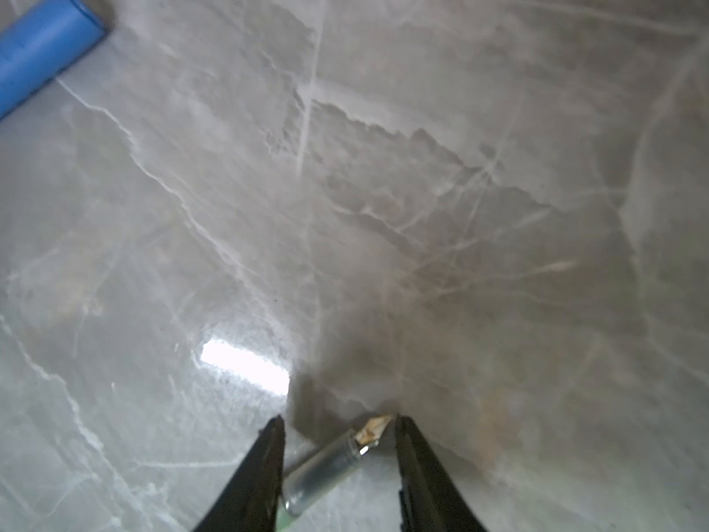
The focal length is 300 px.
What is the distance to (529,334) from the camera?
0.094m

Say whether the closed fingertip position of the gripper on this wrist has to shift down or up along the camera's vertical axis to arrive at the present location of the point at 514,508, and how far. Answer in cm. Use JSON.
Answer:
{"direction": "down", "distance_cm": 2.5}

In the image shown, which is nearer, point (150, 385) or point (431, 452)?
point (431, 452)

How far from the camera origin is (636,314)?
9.2 cm

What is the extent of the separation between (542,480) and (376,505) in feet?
0.180

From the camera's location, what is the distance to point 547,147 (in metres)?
0.087

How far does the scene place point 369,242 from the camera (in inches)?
3.66

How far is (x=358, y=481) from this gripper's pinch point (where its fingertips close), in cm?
2.3

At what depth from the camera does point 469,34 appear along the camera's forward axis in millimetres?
84

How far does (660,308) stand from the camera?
3.60 inches

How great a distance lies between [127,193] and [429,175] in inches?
3.84

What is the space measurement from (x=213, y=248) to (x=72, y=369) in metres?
0.072

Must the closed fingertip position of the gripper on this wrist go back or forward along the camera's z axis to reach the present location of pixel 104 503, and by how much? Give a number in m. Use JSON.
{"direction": "forward", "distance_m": 0.017}

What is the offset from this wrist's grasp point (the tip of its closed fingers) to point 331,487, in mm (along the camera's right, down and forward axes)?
(-1, 18, 4)

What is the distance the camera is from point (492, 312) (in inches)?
3.70

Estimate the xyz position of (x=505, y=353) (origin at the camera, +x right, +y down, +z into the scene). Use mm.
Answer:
(46, 25, 95)

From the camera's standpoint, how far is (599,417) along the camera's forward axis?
9.7 cm

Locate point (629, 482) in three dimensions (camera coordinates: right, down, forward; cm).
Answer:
(8.6, 6.3, 9.9)

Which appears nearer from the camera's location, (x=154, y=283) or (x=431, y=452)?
(x=431, y=452)

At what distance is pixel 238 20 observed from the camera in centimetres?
8.6

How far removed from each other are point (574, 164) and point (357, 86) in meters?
0.065

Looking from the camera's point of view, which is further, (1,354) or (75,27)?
(1,354)

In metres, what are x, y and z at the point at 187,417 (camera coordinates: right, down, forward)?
(-0.061, 0.051, 0.105)

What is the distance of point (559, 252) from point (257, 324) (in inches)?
3.74

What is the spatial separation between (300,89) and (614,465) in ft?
0.476
